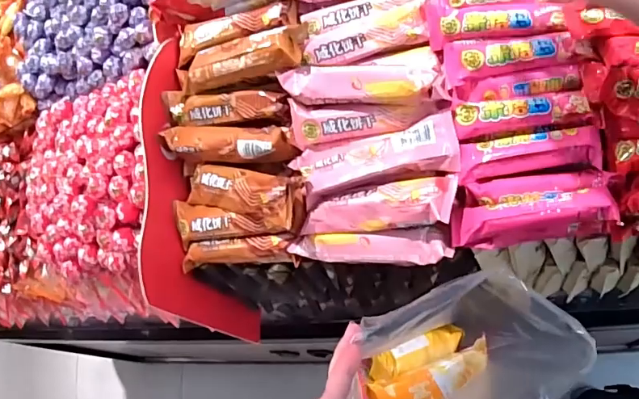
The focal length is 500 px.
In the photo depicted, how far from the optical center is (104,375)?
183.8 cm

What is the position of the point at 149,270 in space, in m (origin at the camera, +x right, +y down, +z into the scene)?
(-0.159, 0.060, 0.439)

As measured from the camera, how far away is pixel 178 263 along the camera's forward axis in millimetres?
474

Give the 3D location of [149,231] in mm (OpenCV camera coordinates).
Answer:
(-157, 25, 440)

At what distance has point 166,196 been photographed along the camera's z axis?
0.468m

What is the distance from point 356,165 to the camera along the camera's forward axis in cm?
39.1

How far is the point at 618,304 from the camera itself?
0.575 metres

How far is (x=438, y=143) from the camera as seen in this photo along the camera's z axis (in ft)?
1.224

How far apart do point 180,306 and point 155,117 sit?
188mm

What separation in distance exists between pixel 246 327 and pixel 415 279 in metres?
0.237

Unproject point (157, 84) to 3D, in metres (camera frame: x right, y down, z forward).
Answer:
(-0.160, -0.116, 0.460)

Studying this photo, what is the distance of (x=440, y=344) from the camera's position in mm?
500

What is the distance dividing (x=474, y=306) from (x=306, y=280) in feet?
1.251

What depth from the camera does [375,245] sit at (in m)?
0.404

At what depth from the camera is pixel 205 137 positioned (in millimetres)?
444
